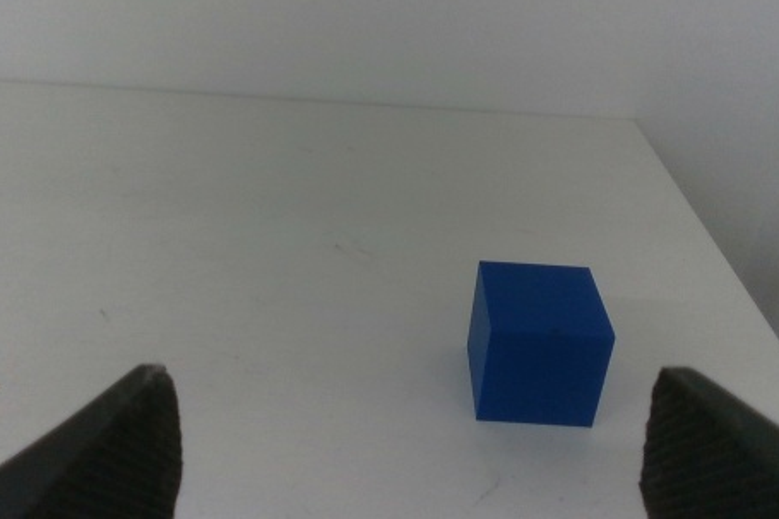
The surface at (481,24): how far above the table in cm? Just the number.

7

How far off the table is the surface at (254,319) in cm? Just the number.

0

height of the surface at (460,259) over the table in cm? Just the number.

0

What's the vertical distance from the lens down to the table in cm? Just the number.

25

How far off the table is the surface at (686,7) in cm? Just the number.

10

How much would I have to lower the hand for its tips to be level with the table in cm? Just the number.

16

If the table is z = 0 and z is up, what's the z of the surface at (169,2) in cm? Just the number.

7

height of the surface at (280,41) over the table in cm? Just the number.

5

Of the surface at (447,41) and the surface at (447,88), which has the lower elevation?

surface at (447,88)

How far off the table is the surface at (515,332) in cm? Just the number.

5

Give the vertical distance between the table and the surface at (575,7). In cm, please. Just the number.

9

